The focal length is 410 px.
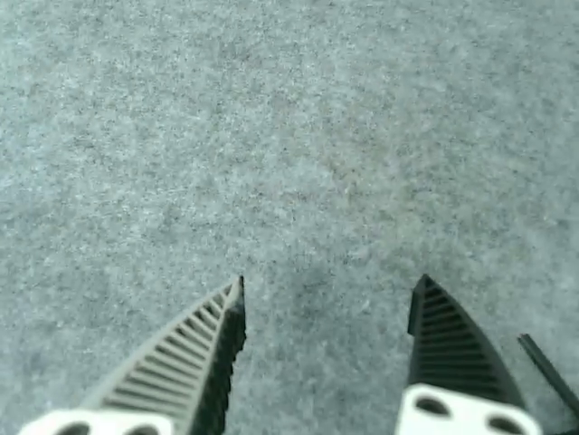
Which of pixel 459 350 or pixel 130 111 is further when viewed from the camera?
pixel 130 111

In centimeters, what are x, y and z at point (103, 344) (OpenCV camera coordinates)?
(-7.5, 5.2, 16.8)

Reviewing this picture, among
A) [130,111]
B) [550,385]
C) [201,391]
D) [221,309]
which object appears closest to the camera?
[201,391]

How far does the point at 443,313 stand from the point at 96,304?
13.9 centimetres

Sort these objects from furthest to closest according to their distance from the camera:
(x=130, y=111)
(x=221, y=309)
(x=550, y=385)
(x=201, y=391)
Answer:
(x=130, y=111)
(x=550, y=385)
(x=221, y=309)
(x=201, y=391)

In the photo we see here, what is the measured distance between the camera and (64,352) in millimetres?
167

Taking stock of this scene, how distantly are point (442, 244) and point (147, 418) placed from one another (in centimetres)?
14.8

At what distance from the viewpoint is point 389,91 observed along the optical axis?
0.205 m

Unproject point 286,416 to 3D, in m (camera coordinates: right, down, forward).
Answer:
(0.000, 0.079, 0.163)

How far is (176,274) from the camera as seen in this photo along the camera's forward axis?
17.7 cm

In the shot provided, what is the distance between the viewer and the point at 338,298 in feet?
0.577

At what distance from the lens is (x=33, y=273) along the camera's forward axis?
0.575ft

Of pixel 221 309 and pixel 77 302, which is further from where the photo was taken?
pixel 77 302

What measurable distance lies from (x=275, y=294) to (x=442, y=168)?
0.099 meters

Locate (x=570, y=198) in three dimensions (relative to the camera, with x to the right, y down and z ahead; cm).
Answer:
(13.3, -1.0, 19.2)

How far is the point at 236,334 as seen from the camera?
0.110 meters

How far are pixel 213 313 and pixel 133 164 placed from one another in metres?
0.108

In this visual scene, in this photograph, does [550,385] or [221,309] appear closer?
[221,309]

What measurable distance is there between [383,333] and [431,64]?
0.137 metres

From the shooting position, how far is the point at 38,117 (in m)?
0.195

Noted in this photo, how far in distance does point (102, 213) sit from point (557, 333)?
0.673ft

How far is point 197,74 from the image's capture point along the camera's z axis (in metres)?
0.204

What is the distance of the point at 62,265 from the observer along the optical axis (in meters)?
0.176
